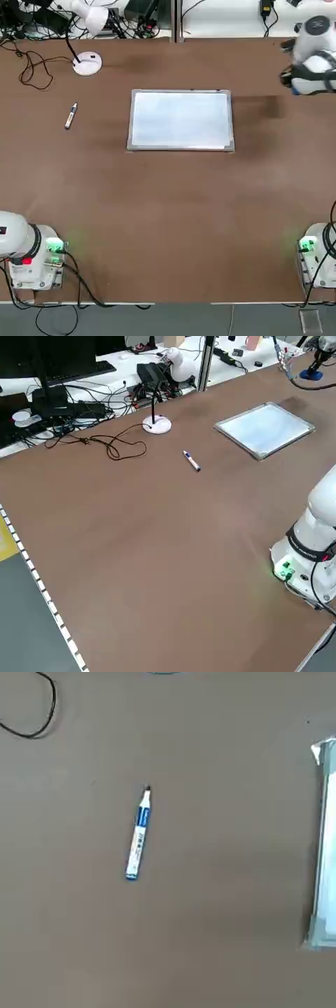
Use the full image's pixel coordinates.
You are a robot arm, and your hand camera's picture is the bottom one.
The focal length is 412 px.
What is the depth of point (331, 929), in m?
0.612
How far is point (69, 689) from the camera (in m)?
0.563
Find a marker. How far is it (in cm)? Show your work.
Location: (139, 833)
Opposite edges: (130, 880), (149, 786)
Size in the image = √((149 − 130)² + (880 − 786)²) = 96 px
True size ≈ 13.8 cm
Distance = focal length × true size / size in the image = 412 × 13.8 / 96 = 59.2 cm
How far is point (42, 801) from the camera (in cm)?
59.3
